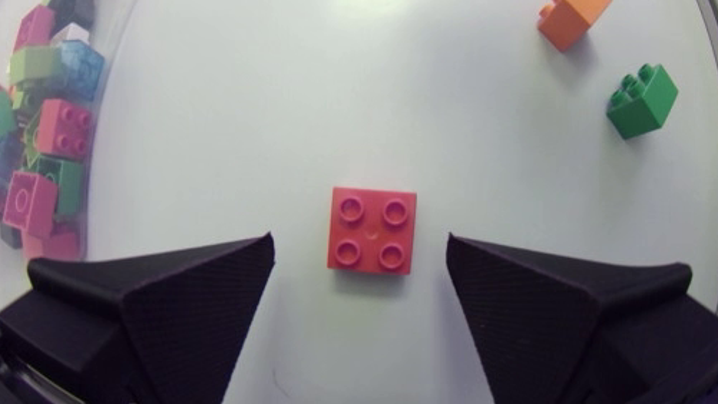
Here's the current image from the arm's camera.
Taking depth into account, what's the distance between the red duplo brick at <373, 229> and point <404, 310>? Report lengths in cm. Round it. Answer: 4 cm
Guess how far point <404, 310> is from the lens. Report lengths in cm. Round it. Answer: 14 cm
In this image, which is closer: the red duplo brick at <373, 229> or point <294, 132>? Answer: the red duplo brick at <373, 229>
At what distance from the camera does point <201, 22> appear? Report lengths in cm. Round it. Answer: 15 cm
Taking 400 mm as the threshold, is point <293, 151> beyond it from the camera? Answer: no
